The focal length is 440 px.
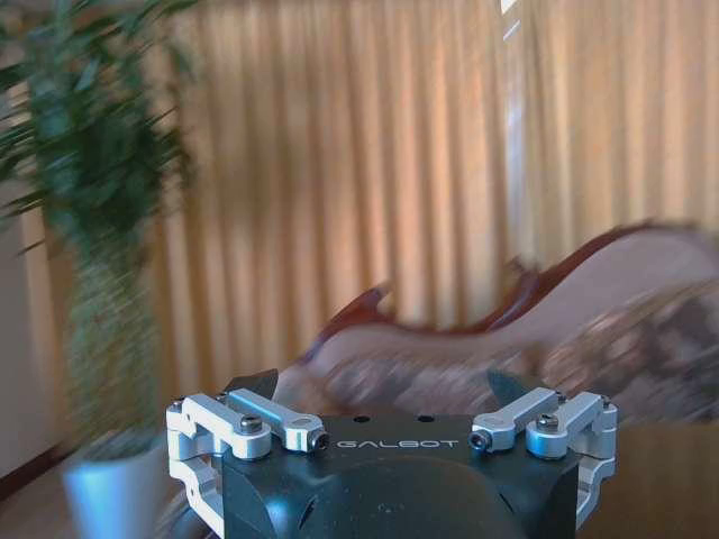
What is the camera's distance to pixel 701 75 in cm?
220.1

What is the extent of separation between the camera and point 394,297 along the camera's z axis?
7.558 ft

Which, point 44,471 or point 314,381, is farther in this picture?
point 44,471

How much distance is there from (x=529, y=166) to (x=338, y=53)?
3.705ft

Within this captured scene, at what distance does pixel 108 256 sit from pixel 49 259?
38.23 inches

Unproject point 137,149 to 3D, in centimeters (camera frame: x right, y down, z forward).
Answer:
(-78.6, -44.3, 154.1)

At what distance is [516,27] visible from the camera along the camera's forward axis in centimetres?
220.1

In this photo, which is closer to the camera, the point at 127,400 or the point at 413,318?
the point at 127,400

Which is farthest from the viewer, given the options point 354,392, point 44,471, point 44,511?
point 44,471

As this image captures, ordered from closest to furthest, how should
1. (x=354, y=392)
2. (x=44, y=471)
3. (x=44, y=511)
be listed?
1. (x=354, y=392)
2. (x=44, y=511)
3. (x=44, y=471)

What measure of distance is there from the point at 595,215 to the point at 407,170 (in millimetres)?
1002

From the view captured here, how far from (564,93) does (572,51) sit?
215mm

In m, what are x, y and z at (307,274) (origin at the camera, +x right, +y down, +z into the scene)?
(-0.288, -0.008, 2.345)

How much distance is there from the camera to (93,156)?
154.2cm

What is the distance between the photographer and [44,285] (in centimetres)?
234.6

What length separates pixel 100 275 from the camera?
163.2 centimetres

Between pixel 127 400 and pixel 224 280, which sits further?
pixel 224 280

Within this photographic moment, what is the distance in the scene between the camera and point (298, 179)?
2303 millimetres

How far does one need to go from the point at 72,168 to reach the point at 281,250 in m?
1.03

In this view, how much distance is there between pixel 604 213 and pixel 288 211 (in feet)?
5.37

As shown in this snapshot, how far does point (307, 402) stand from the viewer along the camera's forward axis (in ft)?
4.60

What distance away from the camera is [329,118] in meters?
2.27

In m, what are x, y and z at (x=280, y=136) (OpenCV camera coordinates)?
(-0.422, -0.723, 2.288)
